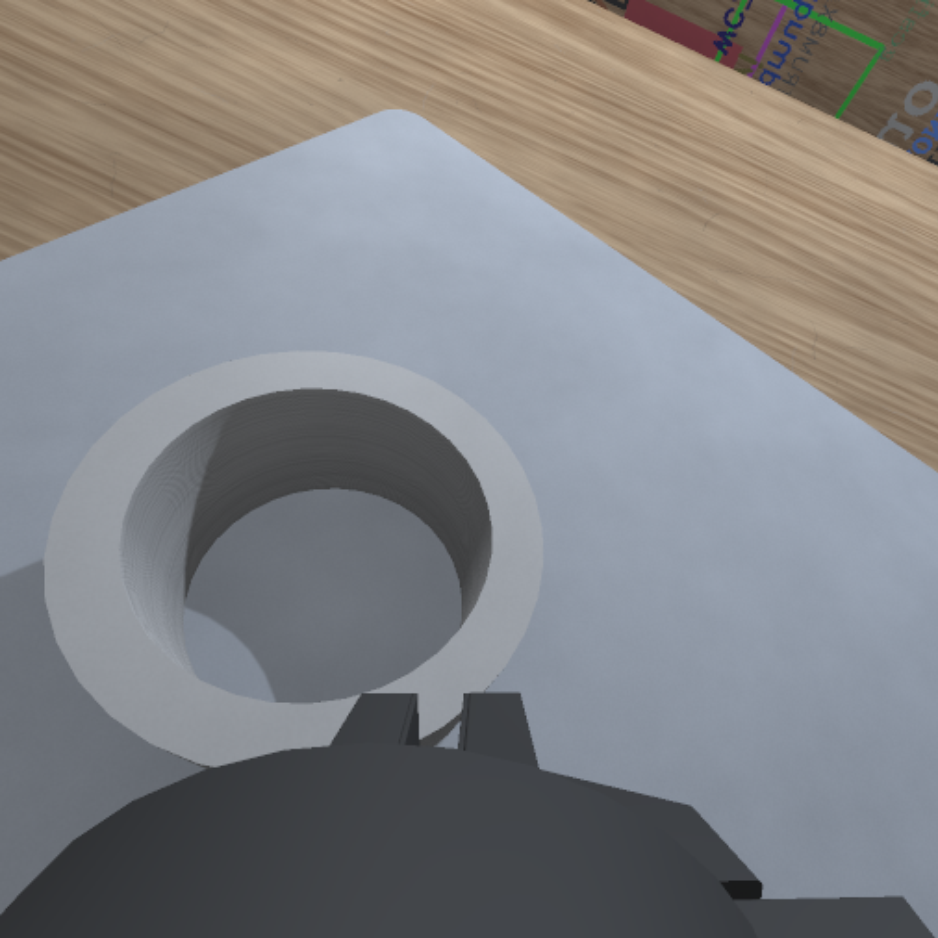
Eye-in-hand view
Q1. tcp to the roll of tape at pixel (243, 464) along the approach axis, how far
Use centimeters. Leave out the unit.
A1. 6.6

Q2. tcp to the spot at pixel (314, 21) along the approach axis, how far
Use centimeters. Leave out the unit.
A2. 28.5

Q3. tcp to the spot at pixel (347, 145) along the approach axis, how far
Use centimeters. Leave out the unit.
A3. 21.6

Q4. tcp to the spot at pixel (755, 686) along the approach axis, how far
Use centimeters. Leave out the unit.
A4. 7.4

Q5. Could you tell me how far to the left or right the roll of tape is from the fingers, in centimeters? Leave out the unit. Positive means right.
A5. -5.8

Q6. To point directly at the spot at pixel (314, 21), which way does the arm need to shift in the wrist camera view, upward or downward?
A6. up

